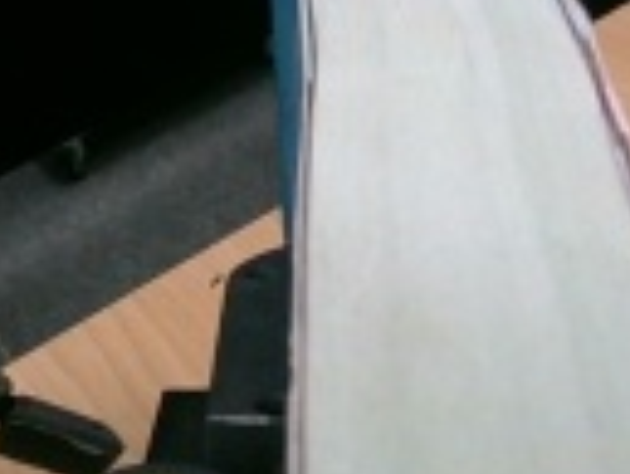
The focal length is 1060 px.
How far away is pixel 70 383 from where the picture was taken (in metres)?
0.445

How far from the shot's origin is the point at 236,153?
63.42 inches

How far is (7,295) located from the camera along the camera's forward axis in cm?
146.4

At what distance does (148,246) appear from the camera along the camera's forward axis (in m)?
1.481

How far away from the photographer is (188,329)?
455 millimetres

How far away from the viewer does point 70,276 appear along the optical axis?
57.72 inches

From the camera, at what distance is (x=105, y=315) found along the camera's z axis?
1.548ft

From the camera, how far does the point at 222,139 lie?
164.9cm
